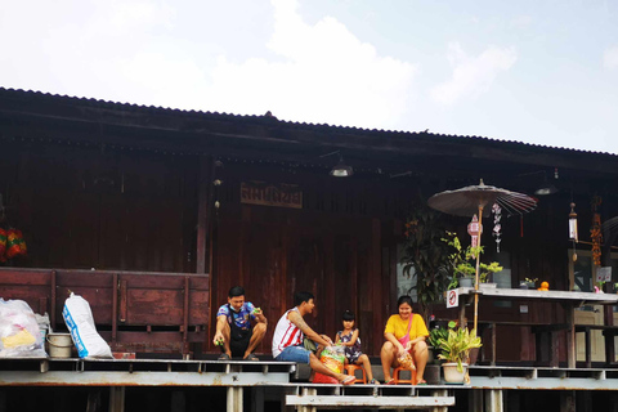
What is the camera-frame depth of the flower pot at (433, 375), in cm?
1067.2
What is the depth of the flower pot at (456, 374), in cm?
1046.1
